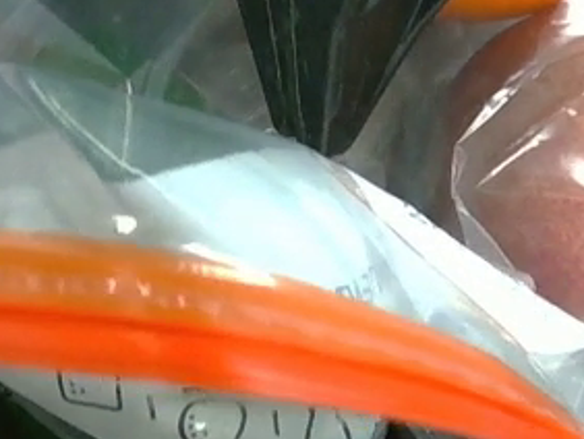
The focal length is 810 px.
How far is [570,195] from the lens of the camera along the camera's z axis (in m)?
0.155

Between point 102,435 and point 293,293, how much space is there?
0.032m

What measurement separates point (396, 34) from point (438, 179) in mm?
39

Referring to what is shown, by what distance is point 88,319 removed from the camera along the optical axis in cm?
7.7

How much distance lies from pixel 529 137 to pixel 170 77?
0.076 m

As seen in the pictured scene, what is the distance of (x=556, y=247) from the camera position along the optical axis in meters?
0.154

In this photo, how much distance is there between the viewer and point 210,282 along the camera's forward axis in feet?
0.268

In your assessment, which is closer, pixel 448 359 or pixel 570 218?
pixel 448 359

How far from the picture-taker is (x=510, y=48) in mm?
169

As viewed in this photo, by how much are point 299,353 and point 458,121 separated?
0.318 feet

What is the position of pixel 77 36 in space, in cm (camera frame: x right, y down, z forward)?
(-4.5, -3.8, 17.0)

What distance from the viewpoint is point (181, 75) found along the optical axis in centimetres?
18.1

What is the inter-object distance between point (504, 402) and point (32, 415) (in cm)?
6.2

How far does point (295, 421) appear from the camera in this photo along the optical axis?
98mm

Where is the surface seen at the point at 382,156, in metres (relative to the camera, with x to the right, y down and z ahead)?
(0.020, -0.014, 0.192)

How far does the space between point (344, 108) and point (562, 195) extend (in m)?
0.044

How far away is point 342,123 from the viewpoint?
150mm

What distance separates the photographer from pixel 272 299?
8.3 centimetres

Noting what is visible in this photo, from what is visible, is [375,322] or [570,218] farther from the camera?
[570,218]

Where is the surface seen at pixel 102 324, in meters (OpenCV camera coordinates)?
(-0.018, 0.010, 0.077)
